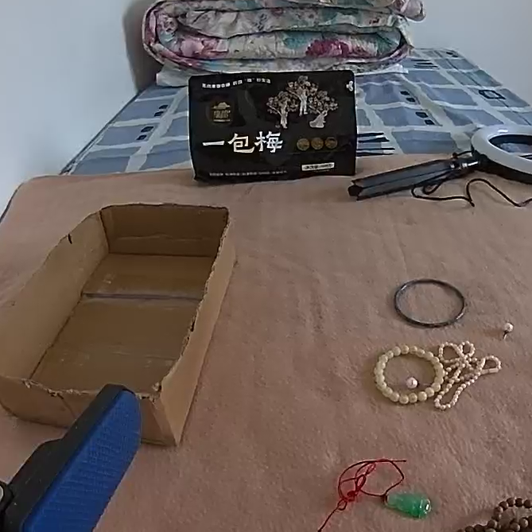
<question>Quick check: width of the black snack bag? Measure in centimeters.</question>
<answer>15.0 centimetres</answer>
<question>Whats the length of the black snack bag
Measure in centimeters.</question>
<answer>23.5 centimetres</answer>
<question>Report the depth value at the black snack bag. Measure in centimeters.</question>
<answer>66.4 centimetres</answer>
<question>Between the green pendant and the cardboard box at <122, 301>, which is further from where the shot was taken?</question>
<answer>the cardboard box</answer>
